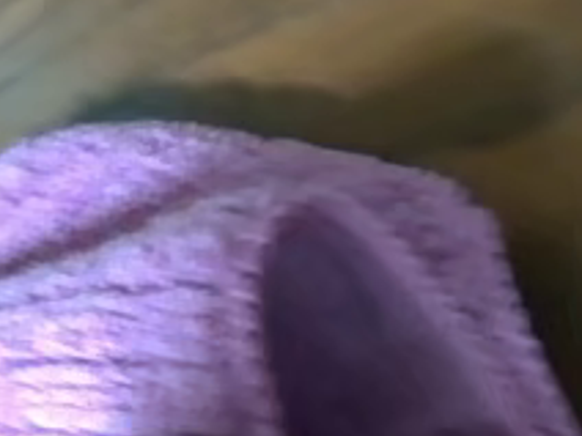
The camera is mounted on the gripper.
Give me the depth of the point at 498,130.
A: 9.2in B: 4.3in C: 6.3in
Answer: B: 4.3in
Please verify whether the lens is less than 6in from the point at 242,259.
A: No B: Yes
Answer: B: Yes
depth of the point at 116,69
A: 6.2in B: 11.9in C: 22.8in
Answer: A: 6.2in
